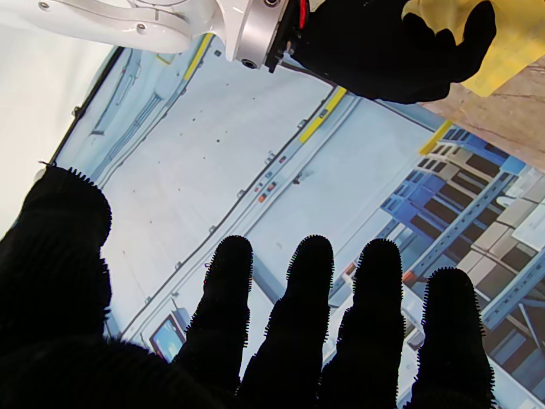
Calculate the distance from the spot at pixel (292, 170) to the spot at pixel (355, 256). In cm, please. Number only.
21.8
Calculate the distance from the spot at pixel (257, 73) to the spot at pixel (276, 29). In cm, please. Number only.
60.3
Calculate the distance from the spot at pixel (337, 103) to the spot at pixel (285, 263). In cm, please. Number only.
32.8
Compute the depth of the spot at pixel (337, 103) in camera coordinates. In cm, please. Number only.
64.4
